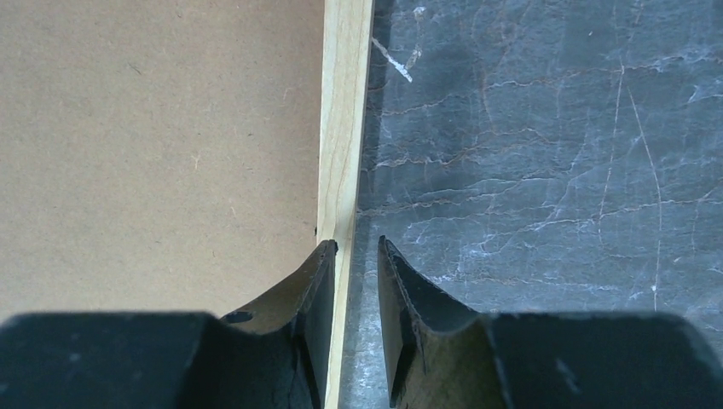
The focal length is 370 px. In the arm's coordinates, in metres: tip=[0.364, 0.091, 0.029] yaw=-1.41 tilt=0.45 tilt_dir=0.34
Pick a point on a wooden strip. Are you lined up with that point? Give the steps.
Wooden strip: pixel (332, 226)
Where the gripper would land: (357, 235)
Offset right in the image ≈ -0.010 m
Offset up in the image ≈ 0.005 m
Image right, in the arm's axes = (cos(yaw), sin(yaw)) = (cos(-1.41), sin(-1.41)) = (0.160, -0.987)
Image up, in the arm's axes = (-sin(yaw), cos(yaw)) = (0.987, 0.160)
Move = offset right × image right + offset up × image up = -0.010 × (0.160, -0.987) + 0.005 × (0.987, 0.160) = (0.003, 0.011) m
Target = tip + move = (0.364, 0.091) + (0.003, 0.011) = (0.367, 0.102) m
Length of the move = √(0.003² + 0.011²) = 0.011 m
Lined up (within 0.02 m)? 0.011 < 0.02, so yes
